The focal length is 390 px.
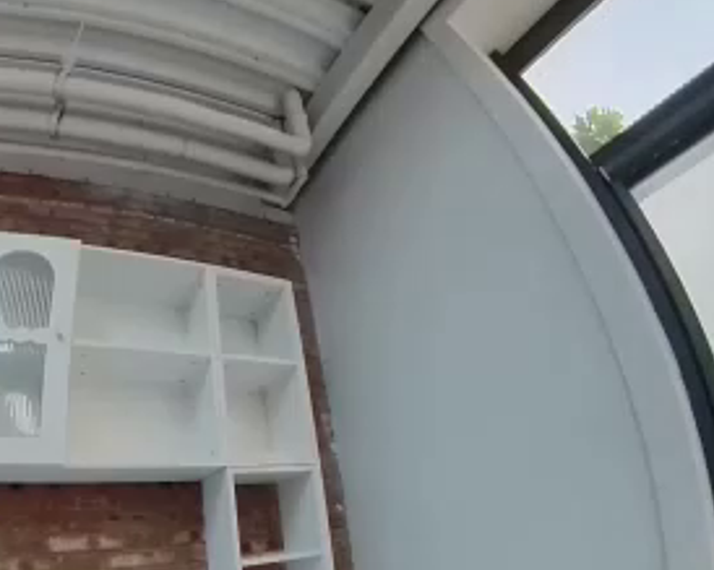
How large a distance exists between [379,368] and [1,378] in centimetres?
116.6

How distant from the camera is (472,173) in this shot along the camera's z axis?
4.214 ft

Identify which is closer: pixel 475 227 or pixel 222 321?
pixel 475 227

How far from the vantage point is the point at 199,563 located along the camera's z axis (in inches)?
35.46

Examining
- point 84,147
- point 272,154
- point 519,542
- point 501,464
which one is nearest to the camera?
point 519,542

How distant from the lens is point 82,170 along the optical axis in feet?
4.67

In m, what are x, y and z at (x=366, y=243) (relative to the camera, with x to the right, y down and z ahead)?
(0.037, -0.162, 1.617)

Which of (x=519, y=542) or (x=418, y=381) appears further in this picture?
(x=418, y=381)

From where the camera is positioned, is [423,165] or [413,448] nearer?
[413,448]

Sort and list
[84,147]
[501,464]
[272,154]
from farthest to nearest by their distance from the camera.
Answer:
[272,154] → [84,147] → [501,464]

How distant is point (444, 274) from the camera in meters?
1.28

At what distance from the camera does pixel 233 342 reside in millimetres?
1373

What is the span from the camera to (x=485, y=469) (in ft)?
3.25

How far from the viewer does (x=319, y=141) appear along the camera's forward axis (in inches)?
74.99

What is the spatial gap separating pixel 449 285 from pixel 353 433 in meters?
0.64

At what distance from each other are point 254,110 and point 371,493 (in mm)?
1761

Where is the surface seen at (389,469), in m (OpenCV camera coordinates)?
(0.132, 0.602, 1.238)

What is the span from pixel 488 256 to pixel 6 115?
5.398ft

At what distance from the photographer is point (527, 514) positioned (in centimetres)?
86.1

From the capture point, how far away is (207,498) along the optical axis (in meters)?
0.94

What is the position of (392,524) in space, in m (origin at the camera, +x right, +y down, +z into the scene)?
(0.153, 0.767, 1.155)

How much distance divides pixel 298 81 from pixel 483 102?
36.35 inches

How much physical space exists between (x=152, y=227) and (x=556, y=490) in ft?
5.43
